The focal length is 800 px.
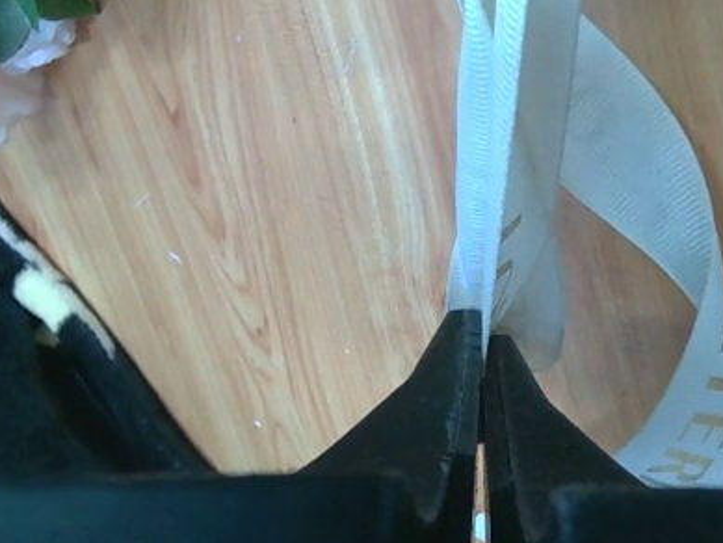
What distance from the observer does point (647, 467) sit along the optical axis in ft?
0.514

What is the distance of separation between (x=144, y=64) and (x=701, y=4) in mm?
177

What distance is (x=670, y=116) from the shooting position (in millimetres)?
123

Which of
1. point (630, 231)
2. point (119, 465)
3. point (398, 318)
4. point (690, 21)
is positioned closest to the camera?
point (690, 21)

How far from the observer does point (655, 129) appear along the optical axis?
126 millimetres

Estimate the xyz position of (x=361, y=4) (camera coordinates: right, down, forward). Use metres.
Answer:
(0.001, -0.056, 0.168)

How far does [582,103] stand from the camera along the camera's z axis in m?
0.134

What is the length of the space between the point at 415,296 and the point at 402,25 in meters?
0.066

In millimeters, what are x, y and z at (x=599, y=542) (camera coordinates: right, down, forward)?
(10, 11, 32)

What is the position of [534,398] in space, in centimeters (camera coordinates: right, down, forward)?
(2.3, 1.7, 10.5)

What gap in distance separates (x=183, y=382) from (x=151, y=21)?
14.7 centimetres

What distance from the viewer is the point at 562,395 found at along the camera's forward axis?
17.2 cm

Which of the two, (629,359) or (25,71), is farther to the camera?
(25,71)

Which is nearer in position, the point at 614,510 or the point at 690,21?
the point at 614,510

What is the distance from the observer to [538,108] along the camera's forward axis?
0.420ft

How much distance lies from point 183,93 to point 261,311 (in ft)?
0.226

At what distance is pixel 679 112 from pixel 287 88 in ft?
0.344

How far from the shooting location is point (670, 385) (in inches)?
5.71

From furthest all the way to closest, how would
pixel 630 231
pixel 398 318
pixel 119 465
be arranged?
pixel 119 465 > pixel 398 318 > pixel 630 231

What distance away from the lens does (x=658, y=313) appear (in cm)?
14.2

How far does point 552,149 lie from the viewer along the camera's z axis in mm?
133

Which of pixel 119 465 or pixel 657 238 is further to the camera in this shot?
pixel 119 465

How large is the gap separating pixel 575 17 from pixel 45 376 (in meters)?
0.301
